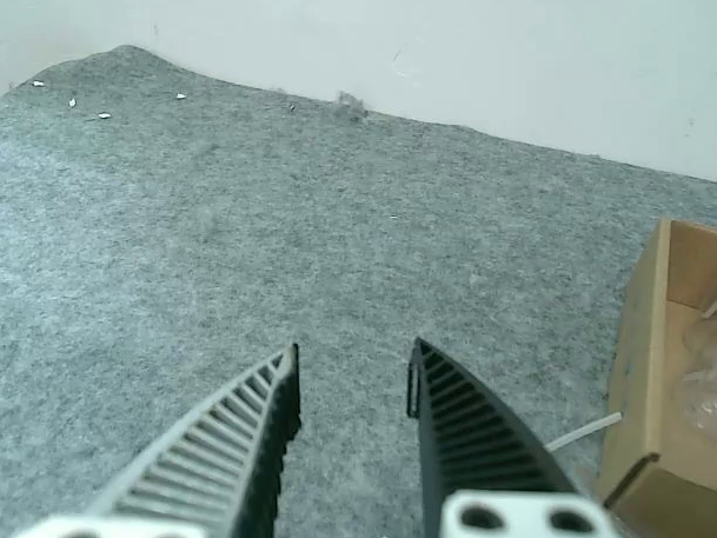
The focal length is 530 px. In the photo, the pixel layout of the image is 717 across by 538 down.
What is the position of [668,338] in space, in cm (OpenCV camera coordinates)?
(14.6, 3.3, 25.3)

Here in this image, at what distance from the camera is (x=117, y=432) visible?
21.5 cm

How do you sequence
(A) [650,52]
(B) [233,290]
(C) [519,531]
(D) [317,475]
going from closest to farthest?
(C) [519,531] < (D) [317,475] < (B) [233,290] < (A) [650,52]

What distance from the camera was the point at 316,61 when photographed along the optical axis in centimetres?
47.5

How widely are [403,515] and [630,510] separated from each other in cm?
7.8

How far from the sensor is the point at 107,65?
41.6 cm

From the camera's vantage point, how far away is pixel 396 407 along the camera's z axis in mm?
225

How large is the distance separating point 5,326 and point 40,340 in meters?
0.022

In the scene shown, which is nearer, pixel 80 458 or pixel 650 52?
pixel 80 458

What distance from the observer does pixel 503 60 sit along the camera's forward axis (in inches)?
17.25

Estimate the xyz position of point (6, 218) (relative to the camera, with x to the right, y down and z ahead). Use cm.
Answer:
(-19.9, -2.9, 29.9)

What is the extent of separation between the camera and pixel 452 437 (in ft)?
0.322

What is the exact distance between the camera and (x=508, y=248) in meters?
0.291

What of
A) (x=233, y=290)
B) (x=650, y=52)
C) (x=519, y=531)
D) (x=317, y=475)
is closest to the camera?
(x=519, y=531)

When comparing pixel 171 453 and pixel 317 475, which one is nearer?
pixel 171 453

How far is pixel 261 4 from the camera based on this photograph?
482 millimetres

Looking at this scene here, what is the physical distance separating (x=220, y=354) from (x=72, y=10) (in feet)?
1.409

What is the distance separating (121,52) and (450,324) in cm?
36.1

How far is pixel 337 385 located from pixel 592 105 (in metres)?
0.334

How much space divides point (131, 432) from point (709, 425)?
238 millimetres

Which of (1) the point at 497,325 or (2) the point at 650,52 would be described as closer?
(1) the point at 497,325

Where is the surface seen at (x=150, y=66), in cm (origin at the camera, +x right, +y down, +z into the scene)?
(-16.2, -15.8, 41.6)

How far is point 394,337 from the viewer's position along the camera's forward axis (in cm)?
24.9
